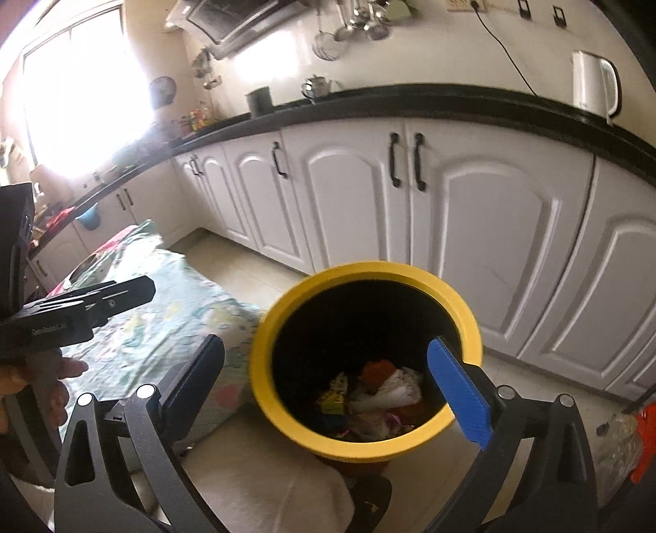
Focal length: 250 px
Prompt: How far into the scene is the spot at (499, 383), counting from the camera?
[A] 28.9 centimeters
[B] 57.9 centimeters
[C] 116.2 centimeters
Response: [B] 57.9 centimeters

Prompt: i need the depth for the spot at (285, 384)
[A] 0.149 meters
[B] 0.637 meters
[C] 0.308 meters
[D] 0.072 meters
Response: [C] 0.308 meters

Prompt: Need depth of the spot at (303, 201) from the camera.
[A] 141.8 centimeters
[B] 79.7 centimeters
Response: [B] 79.7 centimeters

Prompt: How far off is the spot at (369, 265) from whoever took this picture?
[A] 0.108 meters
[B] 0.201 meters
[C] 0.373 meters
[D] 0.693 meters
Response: [C] 0.373 meters

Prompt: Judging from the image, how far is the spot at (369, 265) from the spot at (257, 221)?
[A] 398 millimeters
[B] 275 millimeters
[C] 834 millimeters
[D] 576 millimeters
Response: [C] 834 millimeters

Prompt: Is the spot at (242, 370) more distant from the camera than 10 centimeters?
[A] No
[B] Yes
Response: [B] Yes

